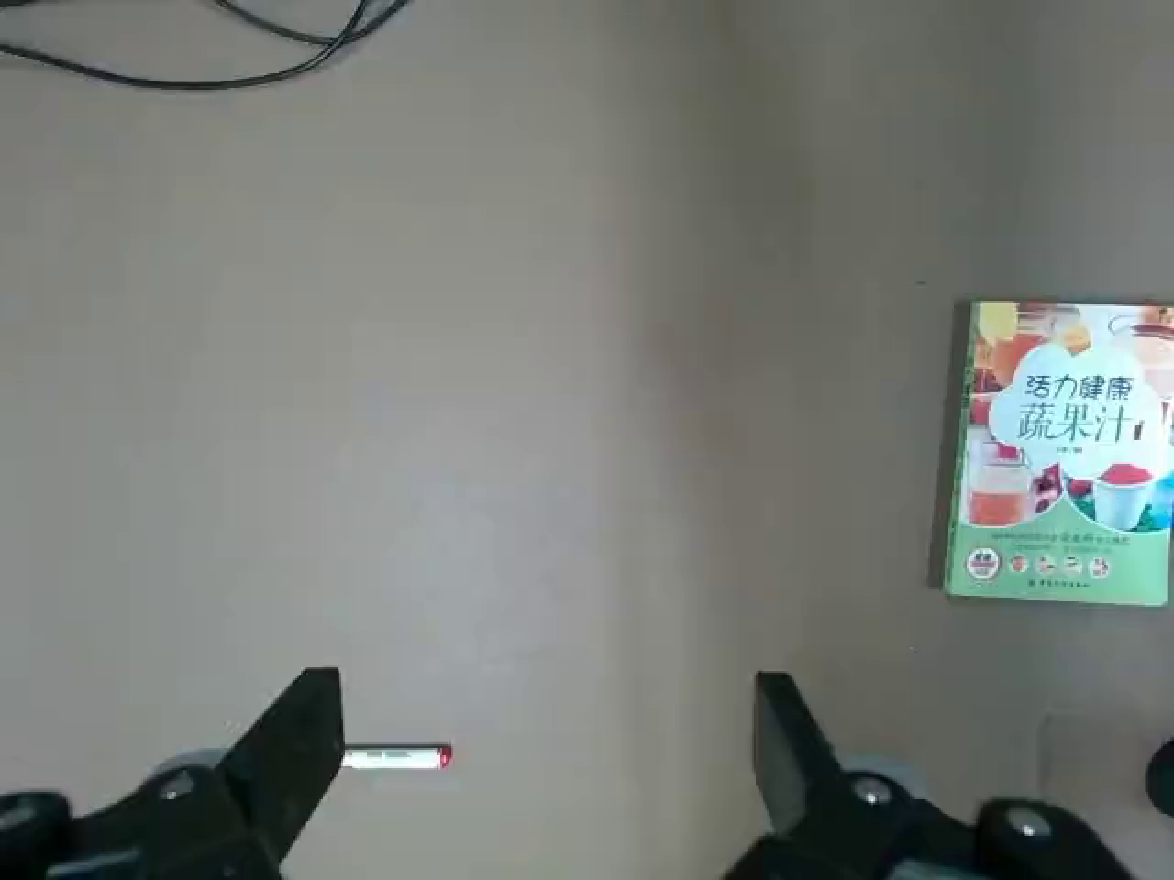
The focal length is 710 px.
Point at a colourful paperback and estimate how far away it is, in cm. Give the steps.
Position in the image: (1061, 508)
Endpoints: (1056, 600), (1072, 306)
Size in the image = sqrt((1072 - 1056)^2 + (600 - 306)^2) = 294 px
Physical size: about 23.8 cm
Depth = focal length * physical size / size in the image = 710 * 23.8 / 294 = 57.5 cm
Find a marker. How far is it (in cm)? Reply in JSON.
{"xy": [360, 756], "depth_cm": 61.1}
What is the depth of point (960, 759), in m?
0.615
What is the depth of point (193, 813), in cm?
9.1
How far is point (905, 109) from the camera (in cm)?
54.4
